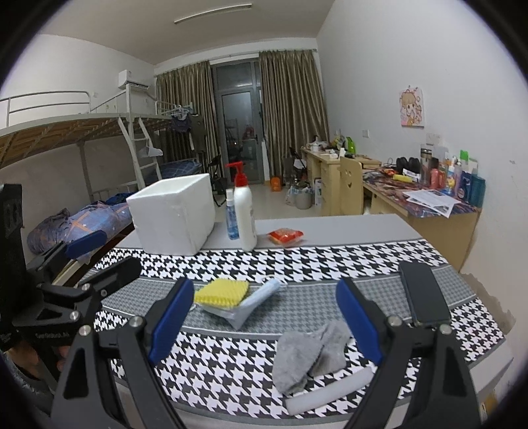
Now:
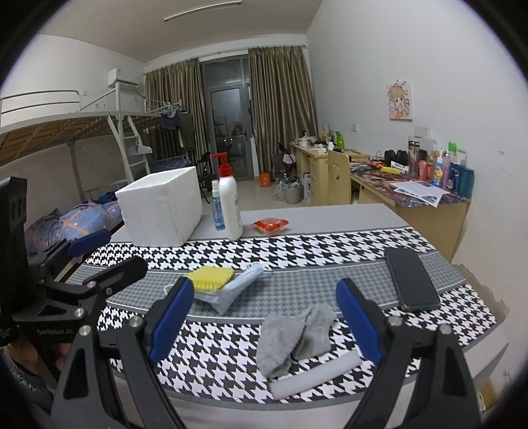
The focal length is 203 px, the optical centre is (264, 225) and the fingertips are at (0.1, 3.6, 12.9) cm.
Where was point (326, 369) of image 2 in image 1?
[341, 385]
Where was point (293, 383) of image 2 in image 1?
[308, 399]
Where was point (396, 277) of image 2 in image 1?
[409, 291]
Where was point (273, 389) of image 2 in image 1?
[289, 405]
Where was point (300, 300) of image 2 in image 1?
[316, 316]
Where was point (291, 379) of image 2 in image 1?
[307, 396]
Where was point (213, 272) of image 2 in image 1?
[228, 286]
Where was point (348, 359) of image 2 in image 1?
[362, 375]
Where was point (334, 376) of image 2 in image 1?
[348, 392]
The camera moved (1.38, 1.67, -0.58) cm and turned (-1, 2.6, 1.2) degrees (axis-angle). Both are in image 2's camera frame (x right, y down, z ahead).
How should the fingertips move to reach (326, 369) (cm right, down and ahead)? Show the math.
In image 1: (341, 385)
Lens distortion: too large to triangulate
Estimated depth ≈ 16.9 cm
Right of the camera ≈ 6.7 cm
Down from the camera ≈ 15.5 cm
Offset = (right, down, depth) - fingertips = (6.7, 15.5, 16.9) - (0.1, 3.6, 12.9) = (6.6, 11.9, 4.0) cm
Would closing now pinch that exact spot? no
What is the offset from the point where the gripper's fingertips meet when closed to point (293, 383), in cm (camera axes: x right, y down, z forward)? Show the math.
In image 1: (308, 399)
Lens distortion: too large to triangulate
Estimated depth ≈ 16.1 cm
Right of the camera ≈ 3.0 cm
Down from the camera ≈ 16.4 cm
Offset = (right, down, depth) - fingertips = (3.0, 16.4, 16.1) - (0.1, 3.6, 12.9) = (2.9, 12.8, 3.2) cm
Would closing now pinch that exact spot? no
